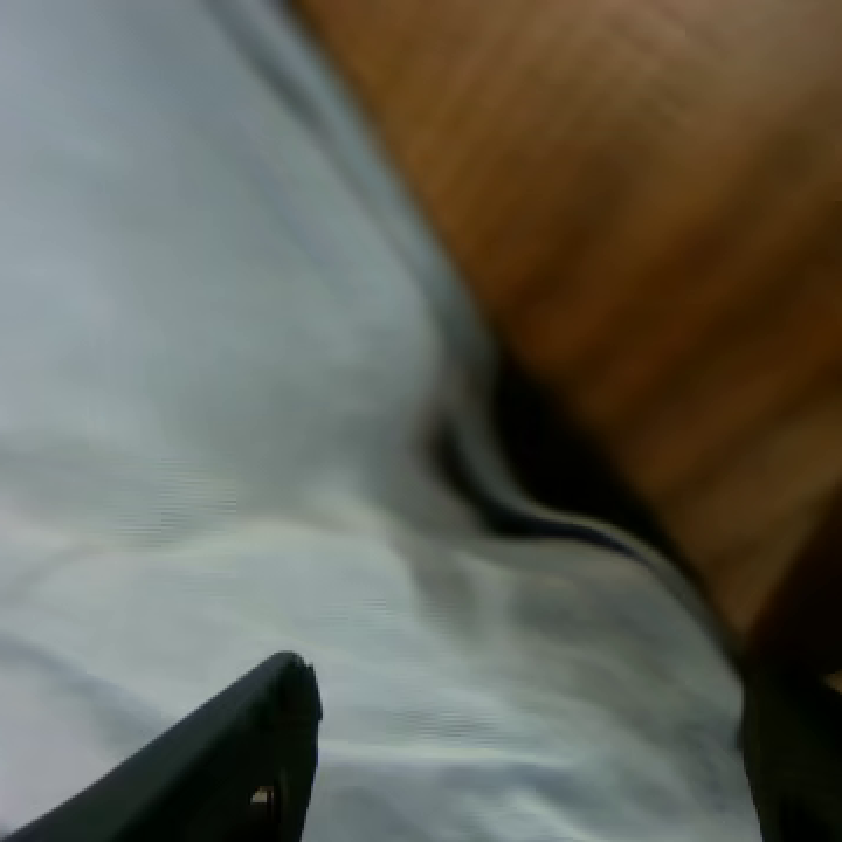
Prompt: Across and up/down, how far is the cloth at <139, 347> from where the TCP is pointing (centimetres)?
Response: 6.5 cm left / 3.0 cm up

Prompt: Range to the cloth at <139, 347> (centimetres)?
Response: 12.5 cm

